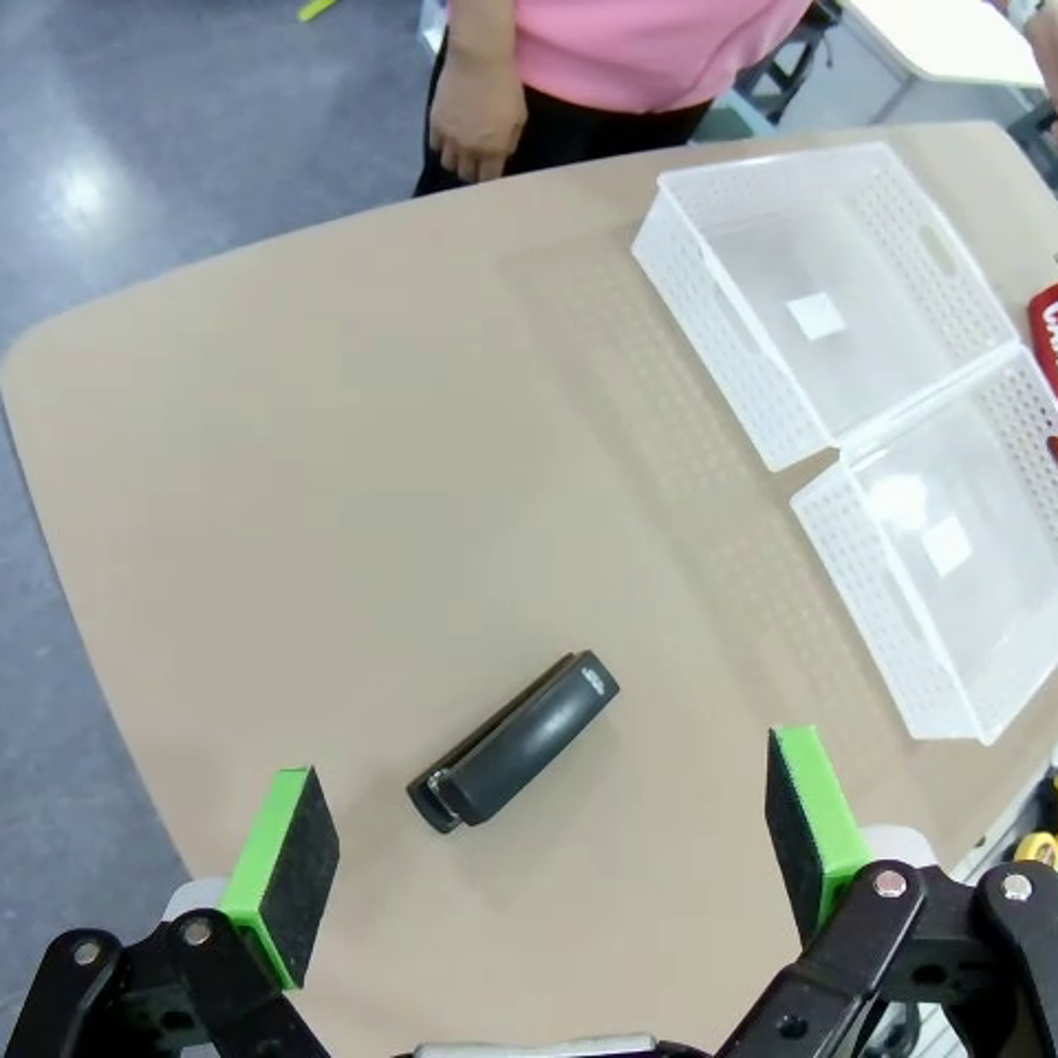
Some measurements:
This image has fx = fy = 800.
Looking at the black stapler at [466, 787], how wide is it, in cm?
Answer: About 3.6 cm
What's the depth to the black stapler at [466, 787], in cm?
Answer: About 35.7 cm
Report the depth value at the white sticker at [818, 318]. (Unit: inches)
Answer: About 23.1 in
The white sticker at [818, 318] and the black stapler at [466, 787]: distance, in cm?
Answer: About 46.4 cm
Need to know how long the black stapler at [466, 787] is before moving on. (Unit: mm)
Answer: About 122 mm
